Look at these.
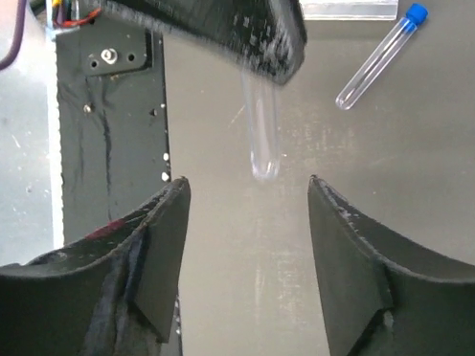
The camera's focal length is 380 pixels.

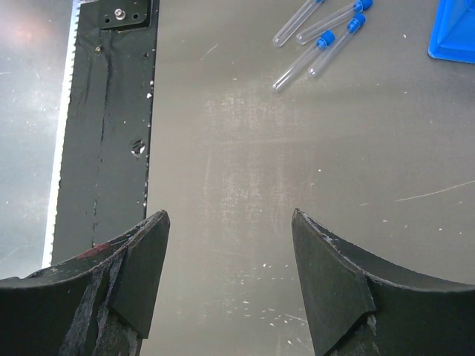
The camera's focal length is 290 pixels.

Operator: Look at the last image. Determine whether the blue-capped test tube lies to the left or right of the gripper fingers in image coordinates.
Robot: right
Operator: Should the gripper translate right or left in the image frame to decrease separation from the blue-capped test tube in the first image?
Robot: right
